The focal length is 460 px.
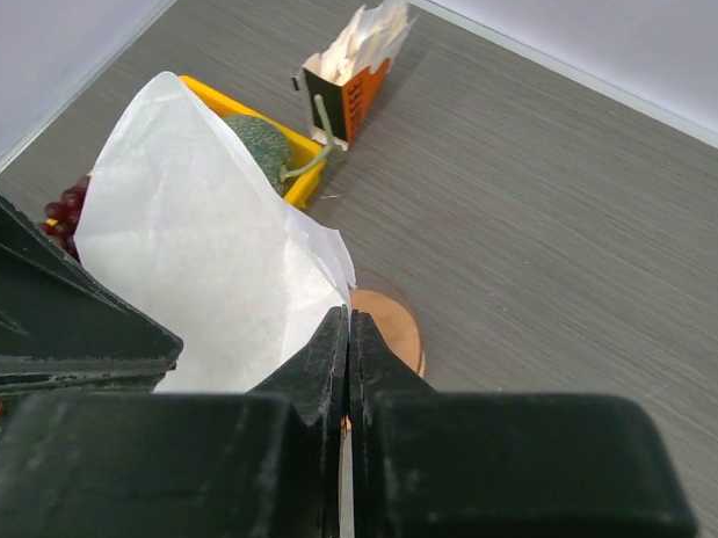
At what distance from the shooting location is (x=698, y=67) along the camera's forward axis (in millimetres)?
533

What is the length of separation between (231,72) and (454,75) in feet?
1.06

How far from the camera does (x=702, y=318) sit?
1.657ft

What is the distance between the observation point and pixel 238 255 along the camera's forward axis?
0.502 ft

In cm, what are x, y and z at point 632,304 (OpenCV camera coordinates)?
(31.2, 4.0, 51.6)

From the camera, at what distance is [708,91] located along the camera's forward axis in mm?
549

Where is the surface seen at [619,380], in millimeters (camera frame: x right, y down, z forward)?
(283, 122, 491)

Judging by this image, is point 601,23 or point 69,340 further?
point 601,23

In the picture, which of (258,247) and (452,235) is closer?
(258,247)

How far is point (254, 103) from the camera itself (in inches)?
25.41

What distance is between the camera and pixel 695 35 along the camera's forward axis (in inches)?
20.01

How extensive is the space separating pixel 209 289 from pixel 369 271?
1.311 feet

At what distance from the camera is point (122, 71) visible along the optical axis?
0.68 meters

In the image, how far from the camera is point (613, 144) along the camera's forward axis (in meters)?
0.58

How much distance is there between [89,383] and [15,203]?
2.191ft

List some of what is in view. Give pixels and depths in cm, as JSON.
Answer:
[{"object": "coffee filter", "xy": [203, 255], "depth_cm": 15.4}]

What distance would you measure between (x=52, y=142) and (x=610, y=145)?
77.6 centimetres
